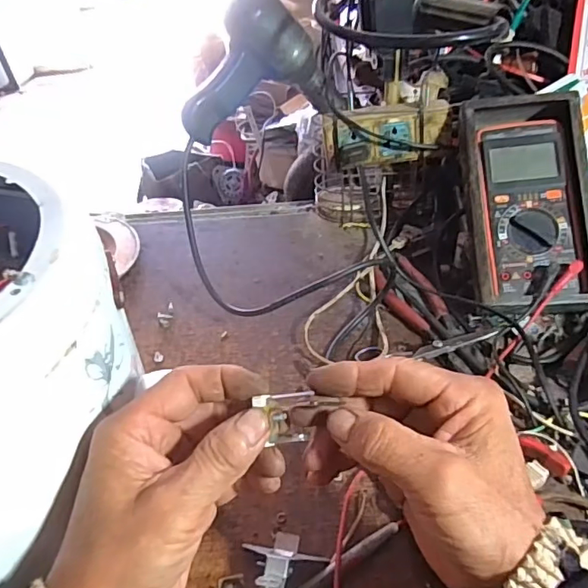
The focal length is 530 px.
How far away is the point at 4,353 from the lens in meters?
0.22

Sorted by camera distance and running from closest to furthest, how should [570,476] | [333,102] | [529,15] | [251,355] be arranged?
[570,476] < [251,355] < [333,102] < [529,15]

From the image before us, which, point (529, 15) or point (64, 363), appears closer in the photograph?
point (64, 363)

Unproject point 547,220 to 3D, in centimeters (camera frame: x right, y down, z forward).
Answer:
(23.6, -6.9, 47.7)

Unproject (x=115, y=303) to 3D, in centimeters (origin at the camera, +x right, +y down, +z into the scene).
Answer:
(-9.9, 0.5, 30.0)

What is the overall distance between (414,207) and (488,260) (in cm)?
16.7

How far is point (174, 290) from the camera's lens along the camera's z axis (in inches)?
22.08

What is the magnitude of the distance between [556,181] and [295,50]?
0.28 meters

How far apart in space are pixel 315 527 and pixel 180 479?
15.5 cm

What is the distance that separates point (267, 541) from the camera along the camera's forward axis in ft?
1.16

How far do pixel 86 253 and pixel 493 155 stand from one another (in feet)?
1.28

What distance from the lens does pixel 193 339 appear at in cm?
50.2

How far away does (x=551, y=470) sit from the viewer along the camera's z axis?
1.208 feet

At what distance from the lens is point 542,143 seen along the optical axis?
0.49 meters

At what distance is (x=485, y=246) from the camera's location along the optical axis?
0.47 meters

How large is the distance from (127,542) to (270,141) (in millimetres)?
1895

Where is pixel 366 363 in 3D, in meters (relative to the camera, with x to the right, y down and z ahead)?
(0.038, 0.035, 0.266)

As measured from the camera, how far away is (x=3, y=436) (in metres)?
0.23

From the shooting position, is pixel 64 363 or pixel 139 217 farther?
pixel 139 217

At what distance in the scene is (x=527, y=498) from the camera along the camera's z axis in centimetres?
23.3

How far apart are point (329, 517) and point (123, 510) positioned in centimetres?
17.3

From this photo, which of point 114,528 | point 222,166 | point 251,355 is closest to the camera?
point 114,528

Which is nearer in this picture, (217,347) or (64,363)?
(64,363)
